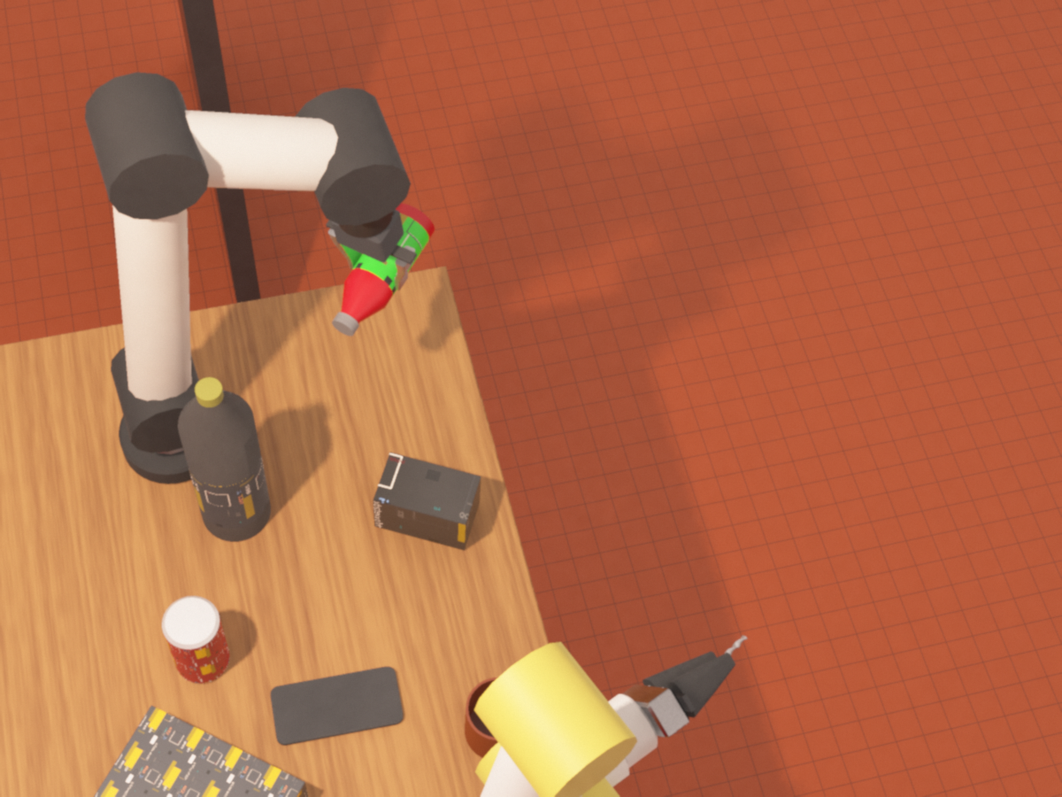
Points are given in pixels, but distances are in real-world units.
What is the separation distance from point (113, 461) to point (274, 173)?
60.8 cm

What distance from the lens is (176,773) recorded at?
1901 mm

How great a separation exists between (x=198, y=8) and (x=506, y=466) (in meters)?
1.136

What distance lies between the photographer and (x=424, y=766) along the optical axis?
1.979 m

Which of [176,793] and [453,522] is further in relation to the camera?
[453,522]

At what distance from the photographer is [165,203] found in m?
1.677

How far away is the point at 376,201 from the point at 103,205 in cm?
180.1

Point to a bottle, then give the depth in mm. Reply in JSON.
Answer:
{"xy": [379, 275], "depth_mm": 1986}

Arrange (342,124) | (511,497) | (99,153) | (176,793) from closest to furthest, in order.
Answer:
1. (99,153)
2. (342,124)
3. (176,793)
4. (511,497)

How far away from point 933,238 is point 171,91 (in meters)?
2.190

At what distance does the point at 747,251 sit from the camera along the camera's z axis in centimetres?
345.9

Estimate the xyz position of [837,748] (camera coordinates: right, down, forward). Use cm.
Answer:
(54.1, 61.8, 293.1)

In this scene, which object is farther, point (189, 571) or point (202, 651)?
point (189, 571)

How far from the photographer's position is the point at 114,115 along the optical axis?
5.382 ft

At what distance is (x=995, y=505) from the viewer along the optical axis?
3.190 m

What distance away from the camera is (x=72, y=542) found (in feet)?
6.887

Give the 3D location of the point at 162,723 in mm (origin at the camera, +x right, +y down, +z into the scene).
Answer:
(-429, 378, 1929)

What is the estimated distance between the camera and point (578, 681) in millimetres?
1415

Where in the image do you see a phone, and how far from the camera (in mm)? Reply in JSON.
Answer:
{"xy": [336, 705], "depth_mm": 2002}
